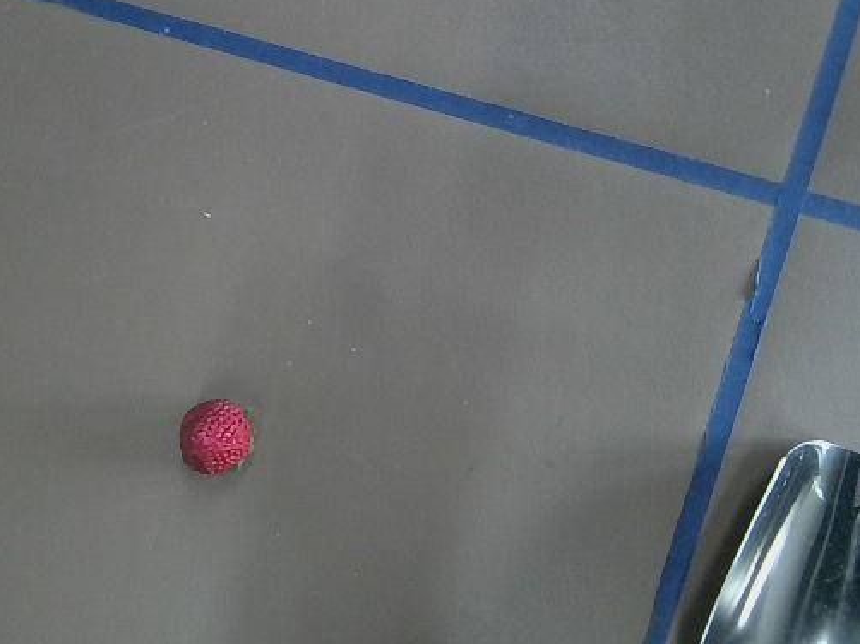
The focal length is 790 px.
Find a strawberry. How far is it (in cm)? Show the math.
Location: (215, 432)
Edge pixels: (216, 399), (216, 473)
Span in pixels = 473 − 399 = 74 px
Actual span ≈ 3.1 cm
Distance = focal length × actual span / span in pixels = 790 × 3.1 / 74 = 33.1 cm
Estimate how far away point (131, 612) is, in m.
0.354
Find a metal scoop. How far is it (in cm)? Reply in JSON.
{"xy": [812, 643], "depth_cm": 30.7}
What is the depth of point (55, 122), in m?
0.372
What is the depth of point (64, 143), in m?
0.371
